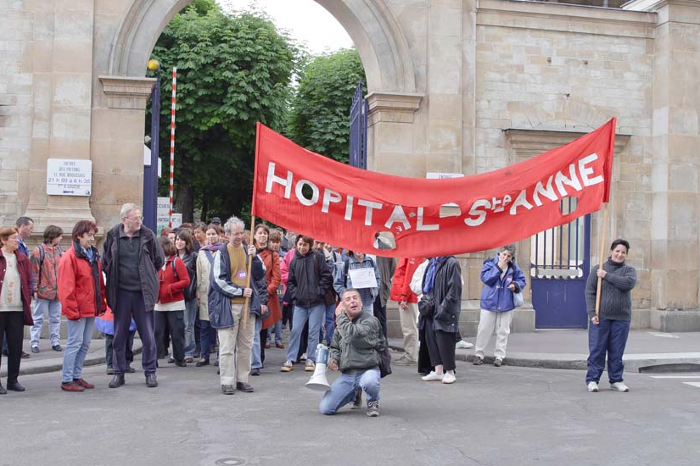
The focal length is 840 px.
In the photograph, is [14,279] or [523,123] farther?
[523,123]

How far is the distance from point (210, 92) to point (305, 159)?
18.4m

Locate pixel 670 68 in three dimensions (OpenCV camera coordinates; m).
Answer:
(6.10, -3.14, 16.12)

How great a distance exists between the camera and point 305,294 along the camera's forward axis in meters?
11.0

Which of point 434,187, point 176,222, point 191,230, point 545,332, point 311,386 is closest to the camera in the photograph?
point 311,386

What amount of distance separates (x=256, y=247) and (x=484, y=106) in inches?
263

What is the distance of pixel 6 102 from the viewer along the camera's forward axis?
13.6m

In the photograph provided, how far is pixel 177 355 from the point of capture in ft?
36.6

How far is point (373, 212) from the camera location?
948 cm

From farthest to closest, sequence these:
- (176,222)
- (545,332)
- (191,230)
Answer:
(176,222), (545,332), (191,230)

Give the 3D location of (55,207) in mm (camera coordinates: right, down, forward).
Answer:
(-4776, -420, 13423)

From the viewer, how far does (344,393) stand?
7877mm

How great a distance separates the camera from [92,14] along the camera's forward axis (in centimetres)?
1368

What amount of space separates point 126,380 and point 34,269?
10.6 feet

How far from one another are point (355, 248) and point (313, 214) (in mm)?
613

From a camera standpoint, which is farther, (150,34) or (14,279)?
(150,34)

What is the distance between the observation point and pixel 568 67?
16017 millimetres

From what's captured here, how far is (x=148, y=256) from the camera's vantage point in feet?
31.2

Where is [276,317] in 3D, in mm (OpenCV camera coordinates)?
(-1022, 1169, 11525)

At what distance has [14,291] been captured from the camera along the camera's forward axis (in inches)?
352

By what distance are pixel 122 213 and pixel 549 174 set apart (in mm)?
4948

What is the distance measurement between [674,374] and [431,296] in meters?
3.91

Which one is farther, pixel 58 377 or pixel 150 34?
pixel 150 34
